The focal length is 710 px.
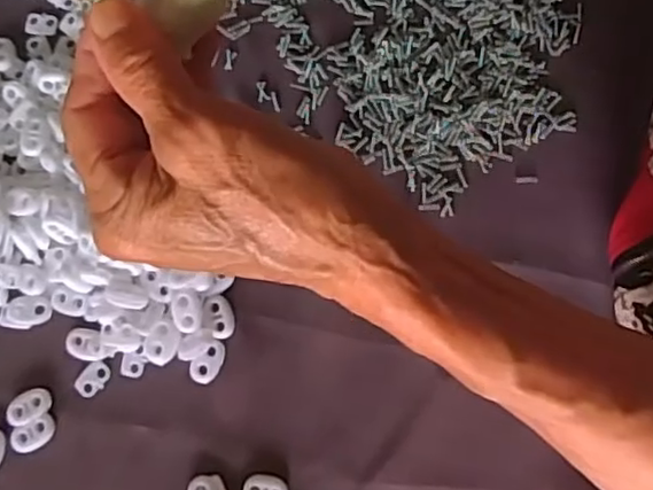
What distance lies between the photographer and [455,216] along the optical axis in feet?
1.275

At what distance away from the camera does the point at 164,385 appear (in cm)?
38.7

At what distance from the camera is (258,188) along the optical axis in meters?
0.205

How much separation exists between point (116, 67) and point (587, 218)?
10.81 inches

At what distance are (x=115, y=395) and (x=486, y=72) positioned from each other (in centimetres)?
26.5

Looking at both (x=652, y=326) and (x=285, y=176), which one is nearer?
(x=285, y=176)

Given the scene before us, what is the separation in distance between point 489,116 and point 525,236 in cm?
6.9

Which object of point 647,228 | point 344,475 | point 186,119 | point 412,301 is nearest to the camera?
point 186,119

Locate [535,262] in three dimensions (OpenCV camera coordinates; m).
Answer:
(0.113, 0.008, 0.385)

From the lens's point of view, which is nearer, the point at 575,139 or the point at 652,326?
the point at 652,326

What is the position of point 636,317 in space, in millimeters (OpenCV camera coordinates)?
(148, 33, 344)

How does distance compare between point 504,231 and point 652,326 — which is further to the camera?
point 504,231

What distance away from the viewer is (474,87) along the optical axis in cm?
39.2

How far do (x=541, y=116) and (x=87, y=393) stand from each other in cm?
28.5

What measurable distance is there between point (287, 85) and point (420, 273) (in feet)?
0.680

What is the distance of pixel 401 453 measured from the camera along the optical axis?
0.382 meters

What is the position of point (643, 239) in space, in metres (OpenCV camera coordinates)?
(0.152, -0.004, 0.341)

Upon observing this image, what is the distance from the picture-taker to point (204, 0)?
224 mm

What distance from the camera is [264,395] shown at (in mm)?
387

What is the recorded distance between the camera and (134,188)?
8.34 inches

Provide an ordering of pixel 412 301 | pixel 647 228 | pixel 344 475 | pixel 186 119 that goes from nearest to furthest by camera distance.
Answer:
pixel 186 119 → pixel 412 301 → pixel 647 228 → pixel 344 475

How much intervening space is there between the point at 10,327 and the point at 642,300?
32.2 centimetres

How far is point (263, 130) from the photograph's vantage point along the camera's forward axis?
0.679ft
